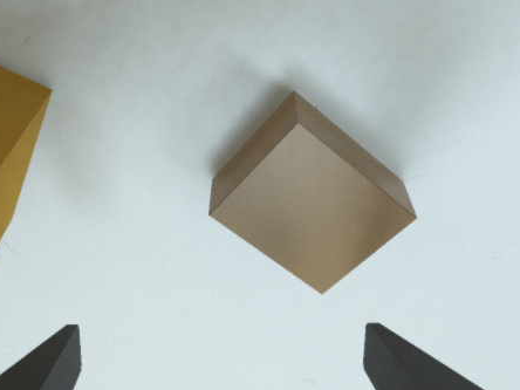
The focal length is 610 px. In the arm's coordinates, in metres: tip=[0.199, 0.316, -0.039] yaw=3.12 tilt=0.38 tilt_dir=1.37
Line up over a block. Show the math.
Block: at (309, 196)
Spot straight below the gripper: (227, 241)
Offset right in the picture ≈ 0.024 m
Offset up in the picture ≈ 0.034 m
Picture right, in the arm's axes = (cos(yaw), sin(yaw)) = (cos(3.12), sin(3.12)) = (-1.000, 0.022)
Picture up, in the arm's axes = (-sin(yaw), cos(yaw)) = (-0.022, -1.000)
Move = offset right × picture right + offset up × picture up = 0.024 × (-1.000, 0.022) + 0.034 × (-0.022, -1.000) = (-0.025, -0.033) m
Target = tip + move = (0.199, 0.316) + (-0.025, -0.033) = (0.174, 0.283) m
Distance to move = √((-0.025)² + (-0.033)²) = 0.041 m
Lined up to begin with (within 0.02 m)? 0.041 ≥ 0.02, so no
